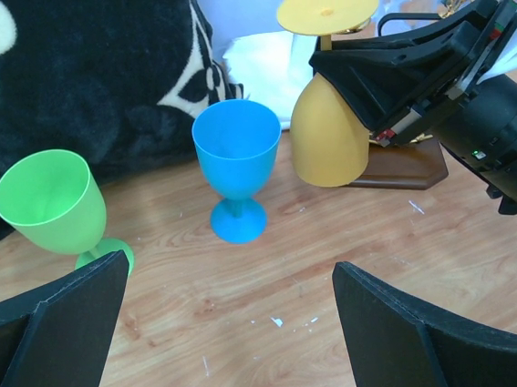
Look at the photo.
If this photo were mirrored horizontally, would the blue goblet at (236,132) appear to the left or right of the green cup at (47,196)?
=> left
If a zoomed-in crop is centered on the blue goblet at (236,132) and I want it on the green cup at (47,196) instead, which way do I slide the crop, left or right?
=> left
